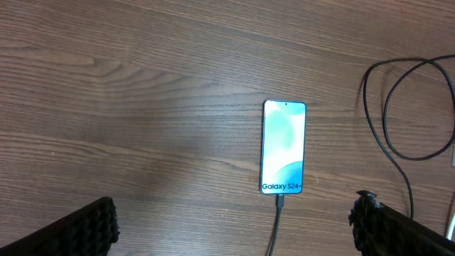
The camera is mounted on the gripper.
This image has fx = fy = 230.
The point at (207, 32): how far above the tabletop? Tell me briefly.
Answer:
It's 0.0 cm up.
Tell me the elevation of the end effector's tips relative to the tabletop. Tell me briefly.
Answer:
I'd estimate 27.8 cm.
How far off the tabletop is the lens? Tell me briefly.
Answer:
It's 37.0 cm up.
